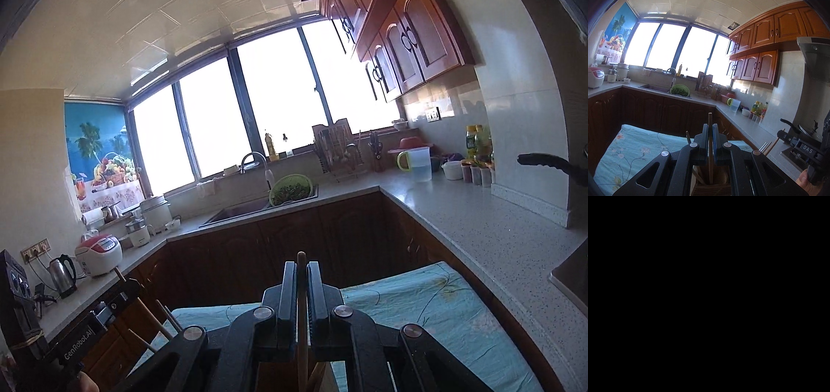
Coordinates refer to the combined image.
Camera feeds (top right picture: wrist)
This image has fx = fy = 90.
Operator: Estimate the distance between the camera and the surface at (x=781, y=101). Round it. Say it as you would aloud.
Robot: Seventy-one centimetres
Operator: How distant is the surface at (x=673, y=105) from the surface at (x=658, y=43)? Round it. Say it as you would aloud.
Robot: One hundred thirty-six centimetres
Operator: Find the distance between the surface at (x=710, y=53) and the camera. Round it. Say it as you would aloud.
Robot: One hundred seventy-eight centimetres
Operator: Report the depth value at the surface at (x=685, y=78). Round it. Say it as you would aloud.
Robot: One hundred seventy-one centimetres
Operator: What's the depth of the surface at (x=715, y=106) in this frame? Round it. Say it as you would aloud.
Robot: One hundred thirty-two centimetres
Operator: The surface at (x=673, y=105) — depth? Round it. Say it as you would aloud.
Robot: One hundred seventeen centimetres
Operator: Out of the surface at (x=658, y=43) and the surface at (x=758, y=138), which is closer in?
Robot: The surface at (x=758, y=138)
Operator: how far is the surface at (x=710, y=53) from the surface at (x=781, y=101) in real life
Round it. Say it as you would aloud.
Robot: One hundred sixty centimetres
